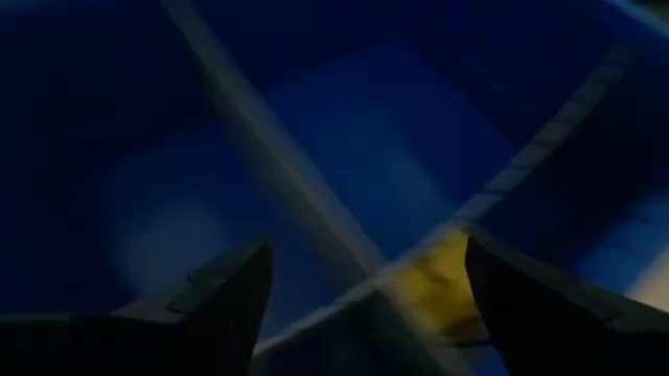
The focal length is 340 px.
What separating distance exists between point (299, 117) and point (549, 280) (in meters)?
0.434

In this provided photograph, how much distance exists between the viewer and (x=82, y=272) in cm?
32.3

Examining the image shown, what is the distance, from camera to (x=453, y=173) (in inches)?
18.19

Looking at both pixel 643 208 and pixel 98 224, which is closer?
pixel 643 208

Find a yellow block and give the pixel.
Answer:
(439, 282)

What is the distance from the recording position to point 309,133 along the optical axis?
468mm

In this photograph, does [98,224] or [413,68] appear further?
[413,68]

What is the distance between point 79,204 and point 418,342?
39.2cm

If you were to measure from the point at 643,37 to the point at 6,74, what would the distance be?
0.563 meters

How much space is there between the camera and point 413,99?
51.7 cm

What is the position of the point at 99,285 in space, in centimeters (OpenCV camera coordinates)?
(-23.4, 9.5, 33.2)

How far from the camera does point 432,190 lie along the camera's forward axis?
44.8 centimetres

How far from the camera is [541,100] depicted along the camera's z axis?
1.360ft

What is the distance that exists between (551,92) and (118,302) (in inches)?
20.76

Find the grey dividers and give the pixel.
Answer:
(286, 196)

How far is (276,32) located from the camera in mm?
423

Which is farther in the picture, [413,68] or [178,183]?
[413,68]

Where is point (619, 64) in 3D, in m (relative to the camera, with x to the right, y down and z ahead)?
(0.277, -0.123, 0.329)

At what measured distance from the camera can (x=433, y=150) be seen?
0.476m
